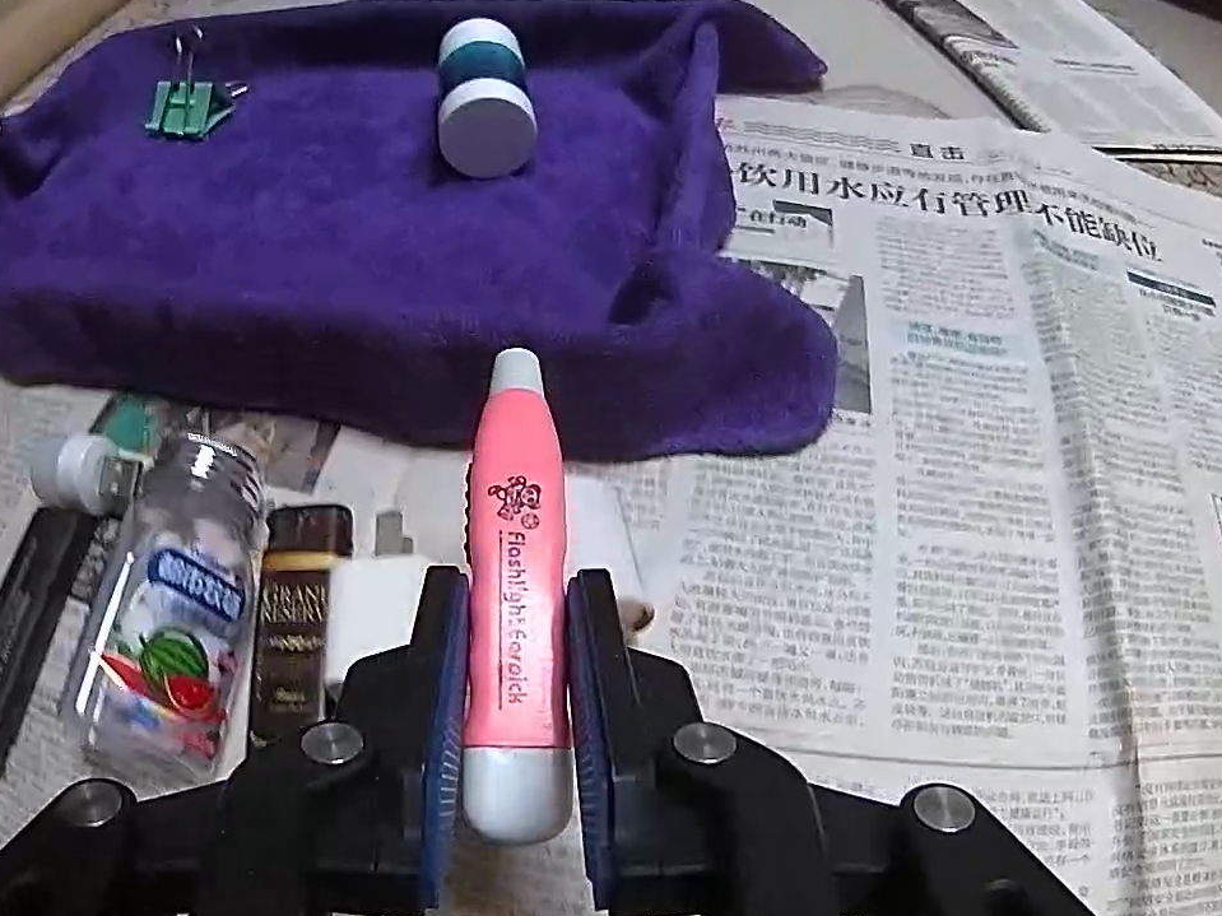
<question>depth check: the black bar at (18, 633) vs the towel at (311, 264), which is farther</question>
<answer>the towel</answer>
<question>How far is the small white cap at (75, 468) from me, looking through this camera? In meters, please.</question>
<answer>0.197 meters</answer>
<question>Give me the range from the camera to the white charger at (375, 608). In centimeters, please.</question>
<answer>15.8 centimeters</answer>
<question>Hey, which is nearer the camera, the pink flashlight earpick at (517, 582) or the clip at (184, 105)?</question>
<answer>the pink flashlight earpick</answer>
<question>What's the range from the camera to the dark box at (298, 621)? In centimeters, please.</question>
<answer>17.5 centimeters</answer>
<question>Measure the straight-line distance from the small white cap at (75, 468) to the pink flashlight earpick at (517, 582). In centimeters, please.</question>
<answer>14.7 centimeters</answer>
